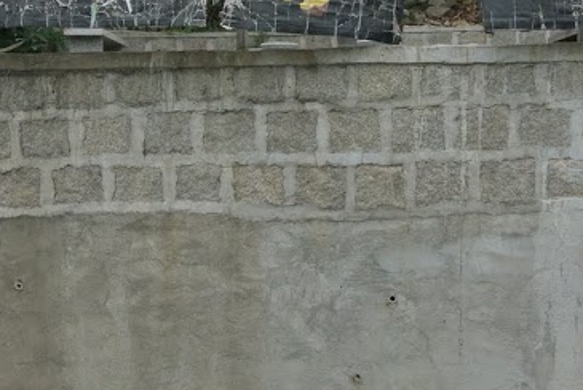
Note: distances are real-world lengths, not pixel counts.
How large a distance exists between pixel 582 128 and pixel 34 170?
3187 millimetres

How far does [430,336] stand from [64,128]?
96.5 inches

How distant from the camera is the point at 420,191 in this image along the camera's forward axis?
705 centimetres

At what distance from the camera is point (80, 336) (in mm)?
7395

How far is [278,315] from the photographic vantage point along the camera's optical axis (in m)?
7.18

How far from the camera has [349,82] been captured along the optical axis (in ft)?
23.3

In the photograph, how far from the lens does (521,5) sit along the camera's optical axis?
688 cm

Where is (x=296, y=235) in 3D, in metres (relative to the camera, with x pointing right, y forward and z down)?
(0.03, 7.17, 0.23)

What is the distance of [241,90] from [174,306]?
131cm

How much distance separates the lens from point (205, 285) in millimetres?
7257

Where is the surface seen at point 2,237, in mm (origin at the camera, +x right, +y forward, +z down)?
(-1696, 7497, 253)

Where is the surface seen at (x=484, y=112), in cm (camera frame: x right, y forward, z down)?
(109, 698, -46)

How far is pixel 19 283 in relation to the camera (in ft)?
24.5

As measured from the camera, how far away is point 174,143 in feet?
24.0

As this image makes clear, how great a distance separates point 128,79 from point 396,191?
169 centimetres

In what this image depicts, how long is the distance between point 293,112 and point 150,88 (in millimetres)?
842

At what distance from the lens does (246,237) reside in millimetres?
7220

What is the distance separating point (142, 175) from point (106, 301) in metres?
0.77
